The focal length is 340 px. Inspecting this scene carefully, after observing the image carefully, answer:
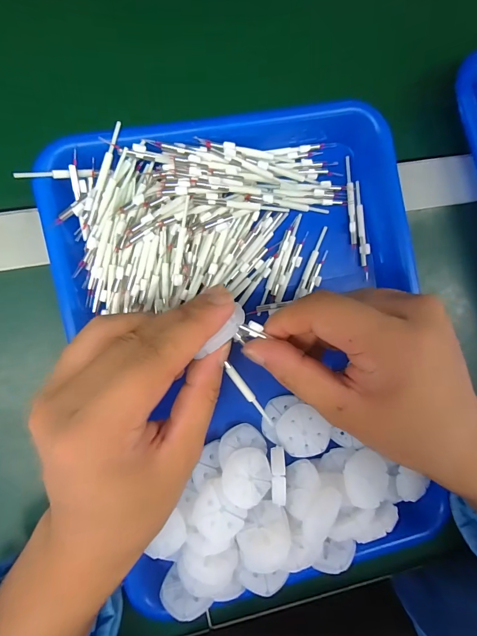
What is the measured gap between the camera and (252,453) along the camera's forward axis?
0.244m

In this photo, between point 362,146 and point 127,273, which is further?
point 362,146

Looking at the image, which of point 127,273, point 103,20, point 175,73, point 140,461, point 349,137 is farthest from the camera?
point 175,73

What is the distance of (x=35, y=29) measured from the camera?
1.838ft

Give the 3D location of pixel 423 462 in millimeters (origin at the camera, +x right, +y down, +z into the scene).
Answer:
(97, 76, 180)

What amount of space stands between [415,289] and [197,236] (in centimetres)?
16.5

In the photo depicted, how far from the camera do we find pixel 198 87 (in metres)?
0.730

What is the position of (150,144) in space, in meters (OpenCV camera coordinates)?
(-0.058, -0.114, 0.226)

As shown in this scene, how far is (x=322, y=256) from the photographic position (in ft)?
0.878

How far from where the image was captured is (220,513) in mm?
232

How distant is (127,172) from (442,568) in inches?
15.68

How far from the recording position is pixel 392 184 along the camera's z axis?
0.253m

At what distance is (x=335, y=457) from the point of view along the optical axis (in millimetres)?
256

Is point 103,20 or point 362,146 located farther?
point 103,20

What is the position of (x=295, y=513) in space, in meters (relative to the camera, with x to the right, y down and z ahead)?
(0.040, 0.136, 0.240)

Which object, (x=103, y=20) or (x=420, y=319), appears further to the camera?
(x=103, y=20)

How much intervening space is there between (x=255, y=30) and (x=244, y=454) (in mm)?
796

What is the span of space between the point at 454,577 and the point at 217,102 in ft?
2.797

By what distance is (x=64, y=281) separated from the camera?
0.731 feet

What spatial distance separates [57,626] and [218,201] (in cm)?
25.7

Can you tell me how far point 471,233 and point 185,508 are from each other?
1.045 ft

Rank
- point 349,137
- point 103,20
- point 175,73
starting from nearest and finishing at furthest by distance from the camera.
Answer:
point 349,137 < point 103,20 < point 175,73

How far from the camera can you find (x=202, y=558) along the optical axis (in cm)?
23.0
